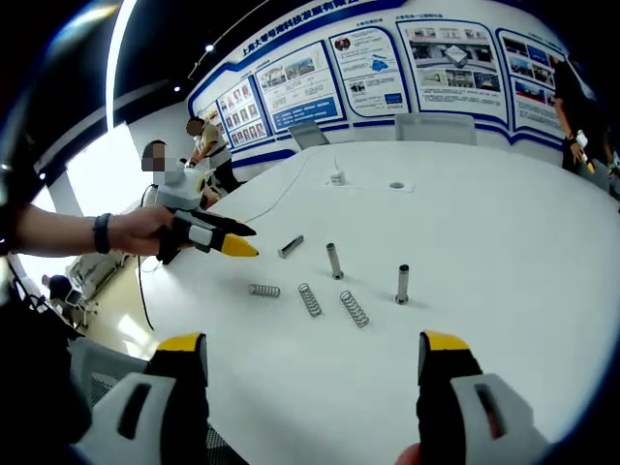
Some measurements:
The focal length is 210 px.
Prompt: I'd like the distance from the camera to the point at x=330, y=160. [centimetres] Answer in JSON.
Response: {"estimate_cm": 83.0}

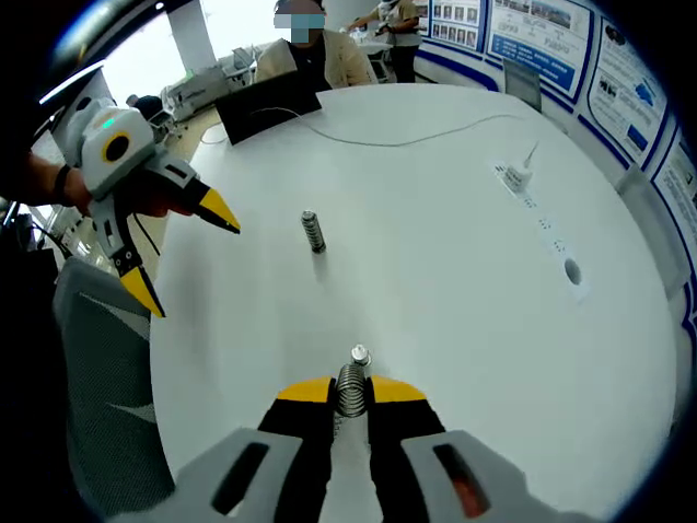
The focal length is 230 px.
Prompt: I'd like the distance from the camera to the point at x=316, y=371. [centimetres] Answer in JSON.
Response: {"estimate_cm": 19.3}

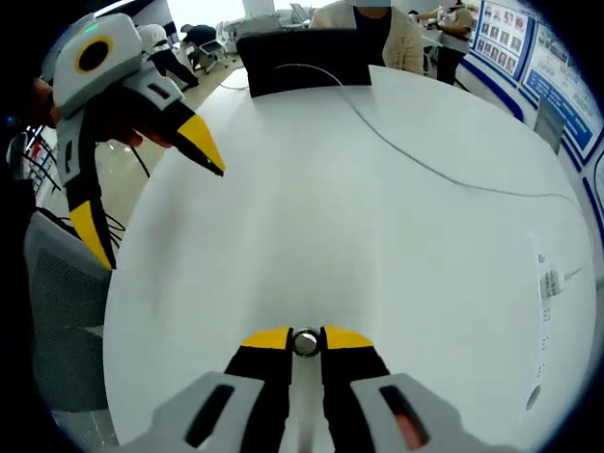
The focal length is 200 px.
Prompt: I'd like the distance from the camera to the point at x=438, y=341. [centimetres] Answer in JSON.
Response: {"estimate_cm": 12.2}

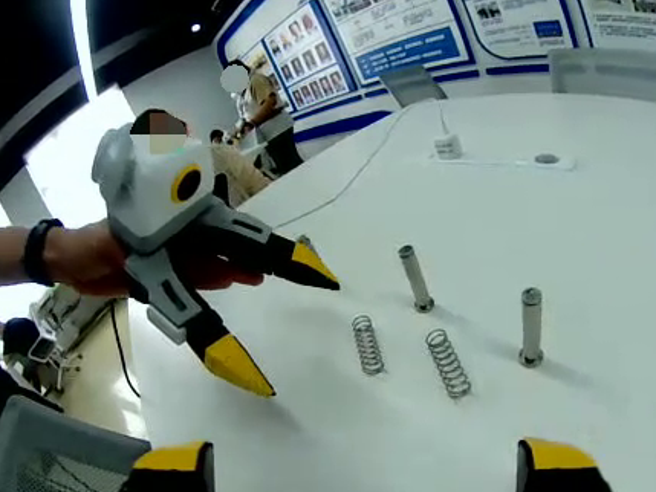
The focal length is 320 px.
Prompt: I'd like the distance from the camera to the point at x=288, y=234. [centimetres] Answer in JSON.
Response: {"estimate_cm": 51.5}

